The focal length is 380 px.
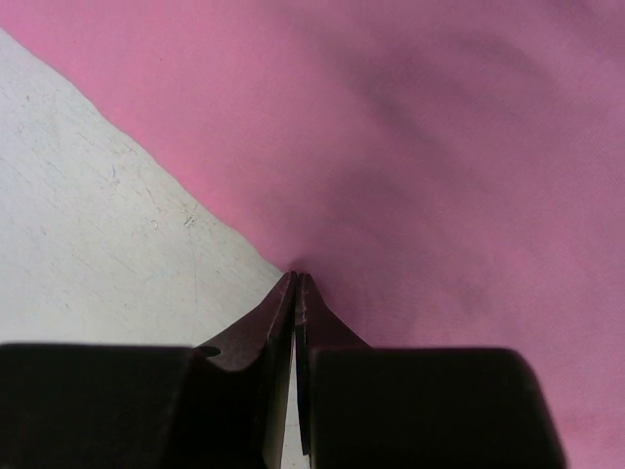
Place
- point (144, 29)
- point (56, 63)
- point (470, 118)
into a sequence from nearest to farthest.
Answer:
point (470, 118) < point (144, 29) < point (56, 63)

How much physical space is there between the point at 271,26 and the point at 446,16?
0.168 feet

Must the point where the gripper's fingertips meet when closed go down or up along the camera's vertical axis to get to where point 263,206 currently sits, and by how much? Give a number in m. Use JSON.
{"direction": "up", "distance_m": 0.029}

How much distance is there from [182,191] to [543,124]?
0.420ft

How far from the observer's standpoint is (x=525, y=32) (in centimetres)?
9.4

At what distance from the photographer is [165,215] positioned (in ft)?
0.539

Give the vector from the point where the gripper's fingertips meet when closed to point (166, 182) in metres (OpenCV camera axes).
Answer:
(-0.054, -0.041, 0.008)

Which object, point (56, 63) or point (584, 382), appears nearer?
point (584, 382)

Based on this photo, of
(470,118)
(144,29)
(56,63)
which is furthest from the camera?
(56,63)

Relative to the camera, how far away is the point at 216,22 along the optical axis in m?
0.122

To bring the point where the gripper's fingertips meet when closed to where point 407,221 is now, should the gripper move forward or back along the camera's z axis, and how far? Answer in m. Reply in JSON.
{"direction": "back", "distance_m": 0.025}

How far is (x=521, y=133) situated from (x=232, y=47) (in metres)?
0.092

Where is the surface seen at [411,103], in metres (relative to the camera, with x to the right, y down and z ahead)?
(0.028, -0.040, 0.110)

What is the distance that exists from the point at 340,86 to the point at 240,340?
3.12 inches

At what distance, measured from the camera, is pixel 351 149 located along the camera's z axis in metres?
0.122

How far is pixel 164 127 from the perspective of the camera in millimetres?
146

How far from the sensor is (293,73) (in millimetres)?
120

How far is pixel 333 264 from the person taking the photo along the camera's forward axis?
14.2 centimetres

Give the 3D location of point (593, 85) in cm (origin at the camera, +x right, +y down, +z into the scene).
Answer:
(6.9, -3.8, 9.3)

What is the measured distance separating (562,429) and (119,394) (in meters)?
0.154

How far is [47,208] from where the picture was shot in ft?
0.631

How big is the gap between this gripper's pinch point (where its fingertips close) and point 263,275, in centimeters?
1.6

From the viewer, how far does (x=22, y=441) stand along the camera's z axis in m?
0.030

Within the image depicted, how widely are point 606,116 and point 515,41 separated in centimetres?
3.0

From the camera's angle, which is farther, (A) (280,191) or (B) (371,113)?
(A) (280,191)

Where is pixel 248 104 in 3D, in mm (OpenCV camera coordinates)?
(-22, -46, 129)
